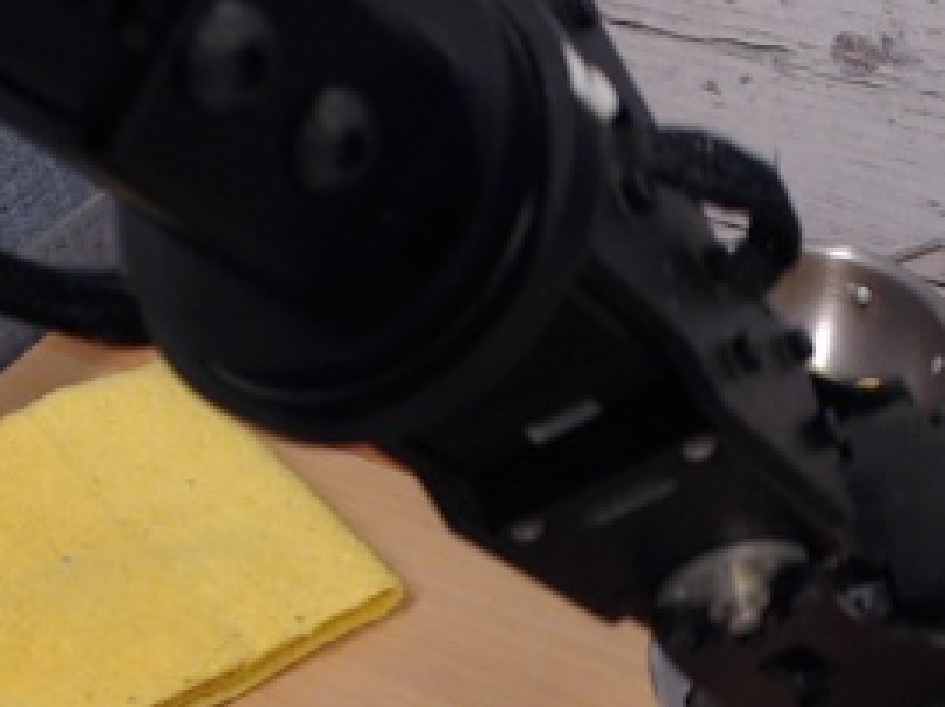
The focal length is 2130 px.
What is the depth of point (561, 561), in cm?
24.2
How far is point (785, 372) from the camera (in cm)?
25.2
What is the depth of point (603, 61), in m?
0.231
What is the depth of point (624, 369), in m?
0.221
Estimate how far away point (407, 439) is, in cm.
22.5
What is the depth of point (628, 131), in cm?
23.4
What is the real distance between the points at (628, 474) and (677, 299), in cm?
2.1
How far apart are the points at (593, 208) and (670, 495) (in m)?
0.041
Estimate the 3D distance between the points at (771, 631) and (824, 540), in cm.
1.3
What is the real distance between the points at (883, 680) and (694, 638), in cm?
3.8
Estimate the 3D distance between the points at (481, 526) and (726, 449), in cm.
2.8
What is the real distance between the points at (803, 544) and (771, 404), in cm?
2.2
